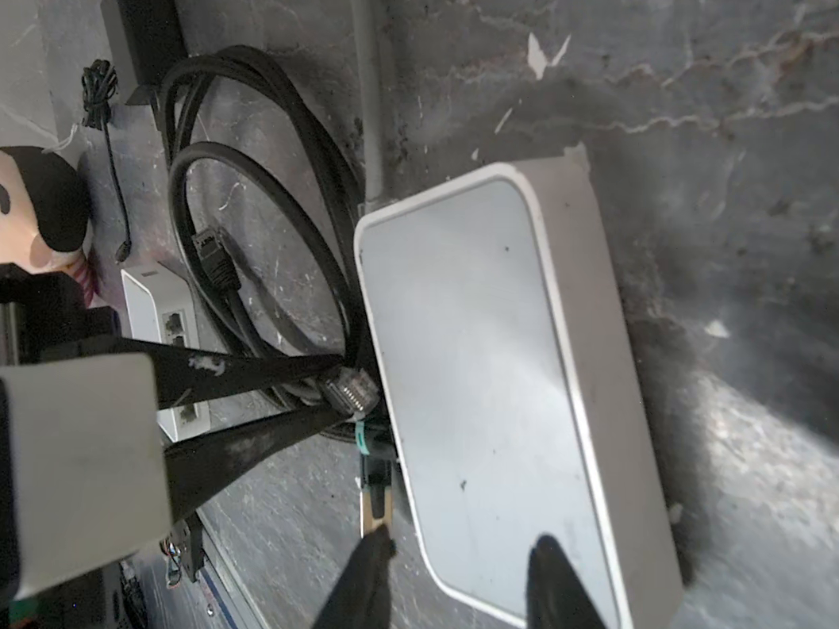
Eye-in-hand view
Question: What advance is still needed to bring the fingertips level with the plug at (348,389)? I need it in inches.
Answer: It's 3.2 inches.

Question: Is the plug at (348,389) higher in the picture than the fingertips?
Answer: Yes.

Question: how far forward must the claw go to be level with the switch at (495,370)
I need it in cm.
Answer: 3.7 centimetres forward.

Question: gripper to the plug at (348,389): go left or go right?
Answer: That's left.

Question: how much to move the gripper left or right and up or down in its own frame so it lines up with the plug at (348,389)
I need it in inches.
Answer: Shift 1.4 inches left and 1.3 inches down.

